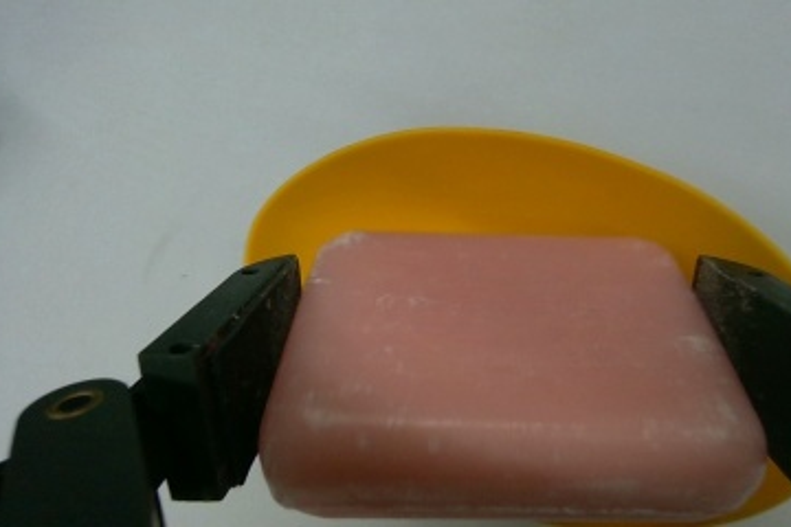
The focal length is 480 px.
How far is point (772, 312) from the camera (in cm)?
7.4
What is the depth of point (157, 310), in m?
0.182
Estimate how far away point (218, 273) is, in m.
0.183
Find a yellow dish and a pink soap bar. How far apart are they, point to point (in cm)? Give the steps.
Yellow dish: at (433, 181), depth ≈ 12.8 cm
Pink soap bar: at (508, 383), depth ≈ 7.1 cm
Offset in the image plane ≈ 4.2 cm
Depth offset = 12.8 − 7.1 = 5.7 cm
Total distance = √(offset in the image plane² + depth offset²) = √(4.2² + 5.7²) = 7.1 cm
